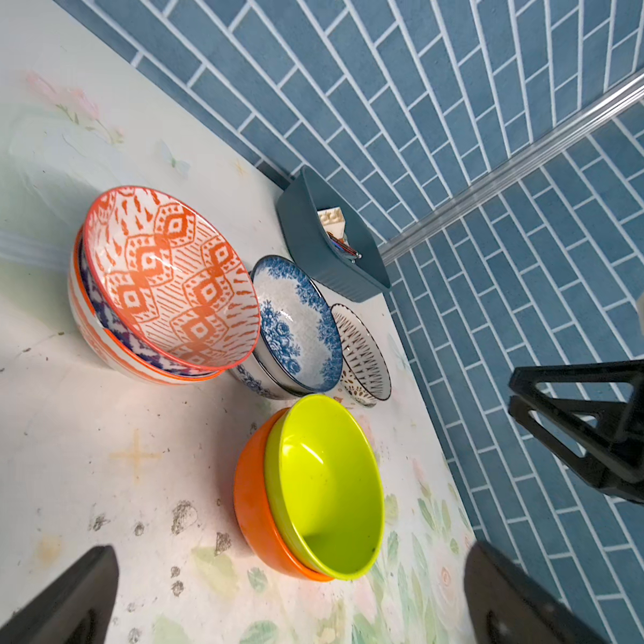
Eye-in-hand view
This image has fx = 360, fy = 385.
Question: As seen by the hand camera, should the hand move up or down to line up on the patterned orange-white bowl seen at [166, 266]? Format: JSON
Answer: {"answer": "up"}

Question: lateral offset of the patterned orange-white bowl seen at [166, 266] from the end effector's fingertips. [centimetres] No need to be exact. Format: JSON Use signs: + is right.
Answer: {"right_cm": -9}

Question: How far forward is the patterned orange-white bowl seen at [166, 266], measured from the fingertips along where the gripper points (centimetres)? No need to be exact. Format: JSON
Answer: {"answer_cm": 19}

